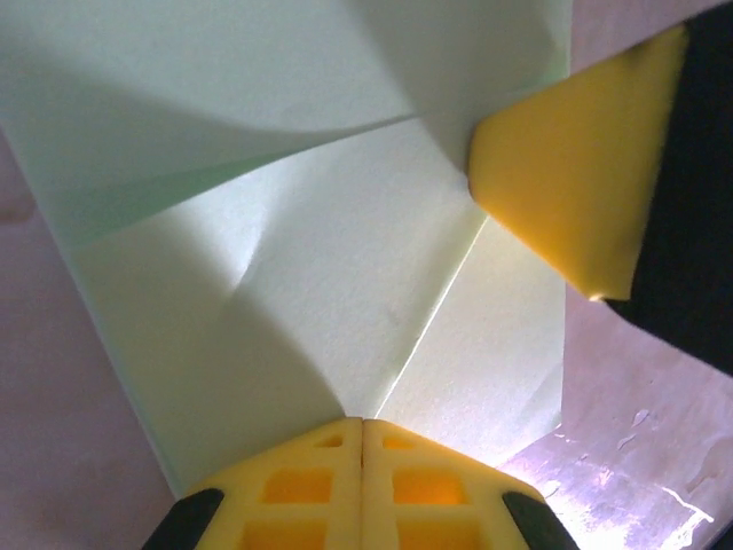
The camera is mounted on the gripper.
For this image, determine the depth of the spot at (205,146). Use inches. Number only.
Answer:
2.5
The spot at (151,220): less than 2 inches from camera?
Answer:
No
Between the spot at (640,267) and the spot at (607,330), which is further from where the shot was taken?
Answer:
spot at (607,330)
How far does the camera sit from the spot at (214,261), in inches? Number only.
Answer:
2.7
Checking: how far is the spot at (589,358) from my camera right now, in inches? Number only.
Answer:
5.2
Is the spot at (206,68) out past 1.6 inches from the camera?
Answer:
Yes
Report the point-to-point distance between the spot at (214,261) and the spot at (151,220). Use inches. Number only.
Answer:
0.4
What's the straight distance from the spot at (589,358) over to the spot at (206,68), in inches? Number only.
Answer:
4.9
